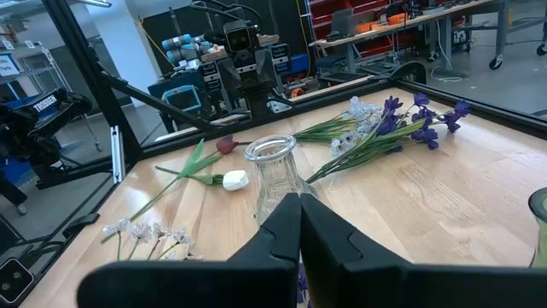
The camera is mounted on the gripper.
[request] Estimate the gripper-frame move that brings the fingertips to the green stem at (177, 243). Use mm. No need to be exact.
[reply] Left: 143 millimetres, down: 185 millimetres, forward: 210 millimetres
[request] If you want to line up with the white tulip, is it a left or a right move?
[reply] Left
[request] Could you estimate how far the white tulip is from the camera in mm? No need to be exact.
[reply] 443 millimetres
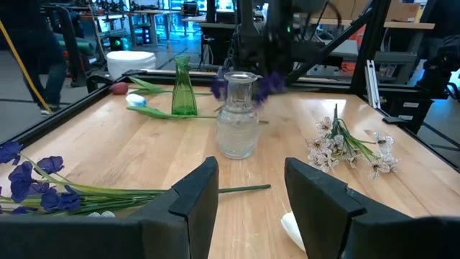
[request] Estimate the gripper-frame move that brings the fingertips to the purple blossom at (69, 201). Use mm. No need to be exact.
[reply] Left: 180 millimetres, down: 94 millimetres, forward: 104 millimetres
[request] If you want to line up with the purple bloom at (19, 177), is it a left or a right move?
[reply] Left
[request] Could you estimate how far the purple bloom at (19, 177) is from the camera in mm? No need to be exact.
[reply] 213 millimetres
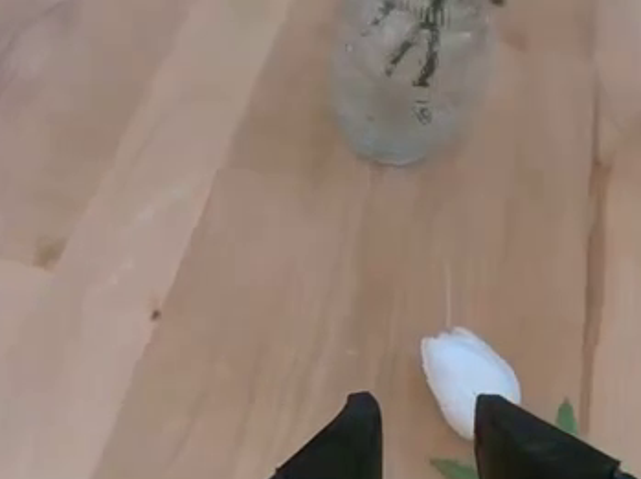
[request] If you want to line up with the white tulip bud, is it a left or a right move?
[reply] Right
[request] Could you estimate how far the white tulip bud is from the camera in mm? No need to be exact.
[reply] 236 millimetres
